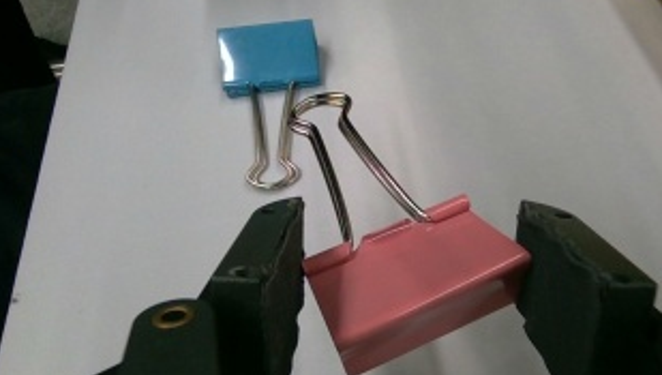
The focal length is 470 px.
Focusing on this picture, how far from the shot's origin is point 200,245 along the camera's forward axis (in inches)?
6.80

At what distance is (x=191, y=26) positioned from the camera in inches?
9.41

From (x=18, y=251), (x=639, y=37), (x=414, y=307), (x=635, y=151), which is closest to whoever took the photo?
(x=414, y=307)

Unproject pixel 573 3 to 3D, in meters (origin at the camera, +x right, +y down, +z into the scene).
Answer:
(0.115, -0.088, 0.215)

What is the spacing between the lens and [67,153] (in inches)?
8.05

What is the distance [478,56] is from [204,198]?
13.2 cm

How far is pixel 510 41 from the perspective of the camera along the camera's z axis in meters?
0.207

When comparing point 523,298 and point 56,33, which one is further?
point 56,33

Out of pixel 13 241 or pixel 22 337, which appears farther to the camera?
pixel 13 241

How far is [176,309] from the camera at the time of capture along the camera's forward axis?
66mm

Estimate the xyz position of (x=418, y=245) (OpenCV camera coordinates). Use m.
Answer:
(0.016, 0.010, 0.081)

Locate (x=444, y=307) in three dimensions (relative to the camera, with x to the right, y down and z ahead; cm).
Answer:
(1.8, 1.9, 7.2)

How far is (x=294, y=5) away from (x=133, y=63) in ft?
0.271

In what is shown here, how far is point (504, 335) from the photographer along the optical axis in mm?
141

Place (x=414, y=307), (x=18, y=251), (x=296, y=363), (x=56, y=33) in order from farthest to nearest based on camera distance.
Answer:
(x=56, y=33) > (x=18, y=251) > (x=296, y=363) > (x=414, y=307)

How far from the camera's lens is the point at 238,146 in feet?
0.639

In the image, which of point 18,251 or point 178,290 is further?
point 18,251

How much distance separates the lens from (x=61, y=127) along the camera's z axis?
21.3 cm

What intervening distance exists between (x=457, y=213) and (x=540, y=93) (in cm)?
12.9

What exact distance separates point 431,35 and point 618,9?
8.9cm

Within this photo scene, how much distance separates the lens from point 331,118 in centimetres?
19.6

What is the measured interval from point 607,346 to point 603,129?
0.461 ft

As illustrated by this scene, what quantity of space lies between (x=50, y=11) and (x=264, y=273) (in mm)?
1562
